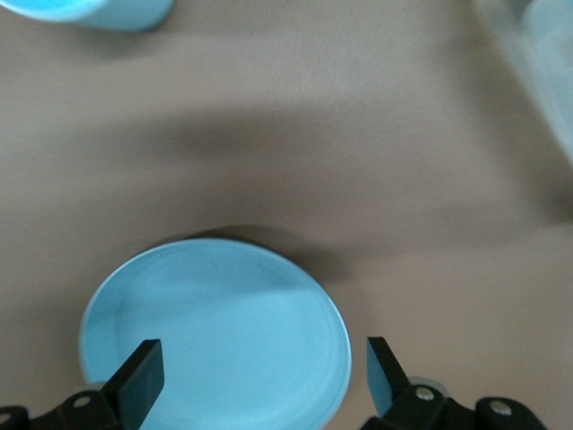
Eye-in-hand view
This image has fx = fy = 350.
What is the depth value of the surface at [250, 193]? Tell me briefly. Around 24.1 cm.
Find the depth of the surface at [243, 346]. Tell me briefly. Looks like 27.2 cm.
Depth check: is the surface at [443, 144] in front of the surface at [516, 355] from the camera's point of view? Yes or no? yes
How far into the scene is the surface at [204, 394], counting from the camera? Tell me briefly. Roughly 28.5 cm.
Can you tell how far the surface at [278, 173] is from the camera? Tell me briefly. Maybe 23.7 cm.
At what distance from the camera does the surface at [351, 58] appear? Tell me briefly. Looks like 21.4 cm.
